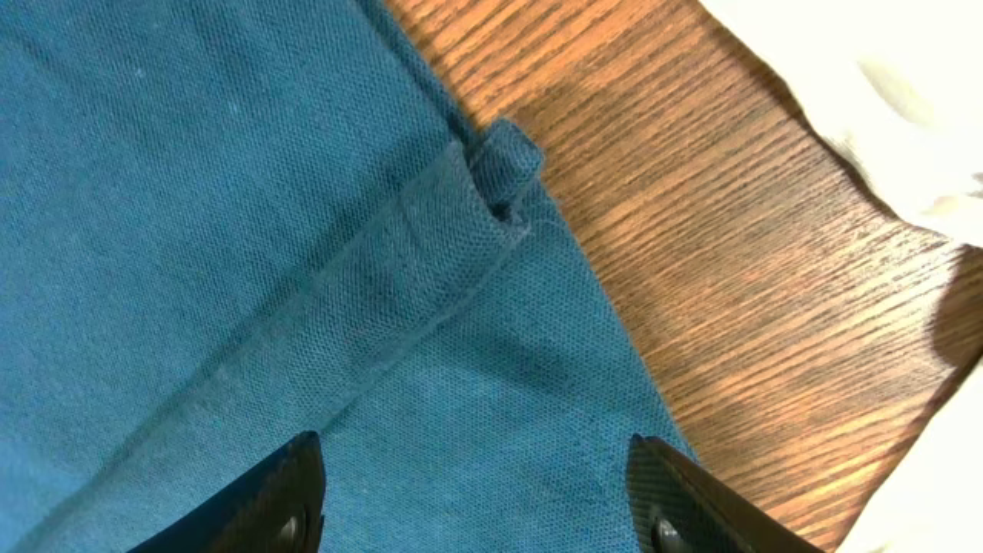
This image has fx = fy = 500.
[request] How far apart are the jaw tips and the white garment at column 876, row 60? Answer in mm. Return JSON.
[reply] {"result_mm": 106}
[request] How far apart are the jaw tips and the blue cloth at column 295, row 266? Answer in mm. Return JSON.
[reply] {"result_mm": 71}
